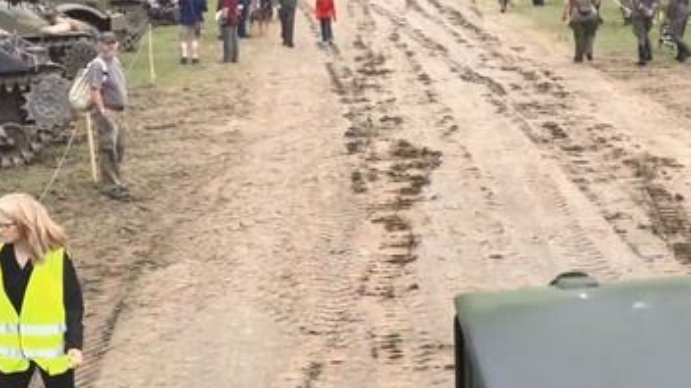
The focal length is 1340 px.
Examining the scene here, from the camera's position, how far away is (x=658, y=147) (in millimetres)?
14613

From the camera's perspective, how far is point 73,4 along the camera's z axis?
22.7 metres

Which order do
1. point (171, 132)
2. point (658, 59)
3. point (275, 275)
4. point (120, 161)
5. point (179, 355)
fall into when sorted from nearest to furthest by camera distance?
point (179, 355) < point (275, 275) < point (120, 161) < point (171, 132) < point (658, 59)

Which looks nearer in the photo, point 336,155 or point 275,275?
point 275,275

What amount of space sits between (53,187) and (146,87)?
23.1 feet

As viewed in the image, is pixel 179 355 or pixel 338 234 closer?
pixel 179 355

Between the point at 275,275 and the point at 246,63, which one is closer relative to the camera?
the point at 275,275

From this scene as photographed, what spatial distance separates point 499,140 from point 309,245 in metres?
4.75

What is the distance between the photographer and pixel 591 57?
2206 centimetres

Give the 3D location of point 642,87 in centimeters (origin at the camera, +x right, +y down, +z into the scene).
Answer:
(426, -153, 1898)

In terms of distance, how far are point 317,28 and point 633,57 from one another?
8.72 metres

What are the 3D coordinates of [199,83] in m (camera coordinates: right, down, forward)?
(-2.29, -1.74, 21.10)

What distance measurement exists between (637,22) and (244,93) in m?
6.36

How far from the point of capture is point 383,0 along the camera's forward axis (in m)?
36.5

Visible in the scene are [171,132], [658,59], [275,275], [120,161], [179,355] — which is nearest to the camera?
[179,355]

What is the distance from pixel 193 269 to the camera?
10551mm

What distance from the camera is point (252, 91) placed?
20121 mm

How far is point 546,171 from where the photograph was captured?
13522mm

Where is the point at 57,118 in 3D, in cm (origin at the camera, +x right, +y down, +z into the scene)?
(-336, -88, 1581)

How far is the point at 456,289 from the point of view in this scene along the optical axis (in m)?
9.65

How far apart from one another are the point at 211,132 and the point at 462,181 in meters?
4.61

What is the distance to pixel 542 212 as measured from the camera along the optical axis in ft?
38.7

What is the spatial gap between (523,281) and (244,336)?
2119 millimetres
